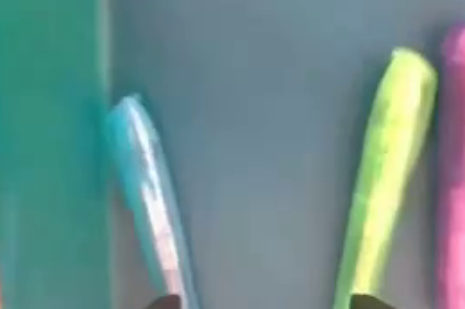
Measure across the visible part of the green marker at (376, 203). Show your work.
Real size ≈ 1.3 cm
Edge pixels: (352, 197), (400, 209)
Size in pixels = sqrt((400 - 352)^2 + (209 - 197)^2) = 49 px
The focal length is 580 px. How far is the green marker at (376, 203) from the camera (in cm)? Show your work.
Distance from the camera = focal length * real size / size in pixels = 580 * 1.3 / 49 = 15.4 cm
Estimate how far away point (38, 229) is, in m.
0.130
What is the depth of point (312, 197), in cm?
16.8
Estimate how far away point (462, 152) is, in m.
0.155
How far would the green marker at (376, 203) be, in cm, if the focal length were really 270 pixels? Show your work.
Distance from the camera = focal length * real size / size in pixels = 270 * 1.3 / 49 = 7.2 cm
